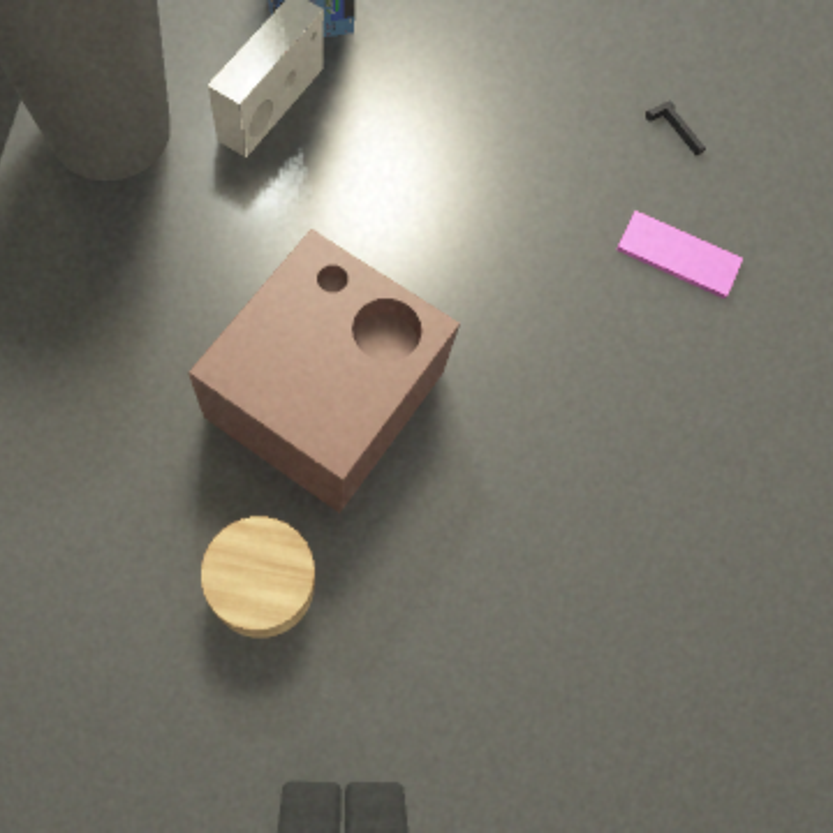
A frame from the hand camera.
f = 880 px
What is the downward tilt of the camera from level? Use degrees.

69°

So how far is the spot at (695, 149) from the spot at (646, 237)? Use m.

0.074m

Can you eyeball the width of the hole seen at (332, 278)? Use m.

0.016m

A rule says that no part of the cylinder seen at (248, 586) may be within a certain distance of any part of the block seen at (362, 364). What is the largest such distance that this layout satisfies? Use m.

0.026m

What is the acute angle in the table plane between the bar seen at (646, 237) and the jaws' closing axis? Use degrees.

27°

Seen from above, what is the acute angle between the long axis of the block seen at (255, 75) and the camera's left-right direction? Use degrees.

58°

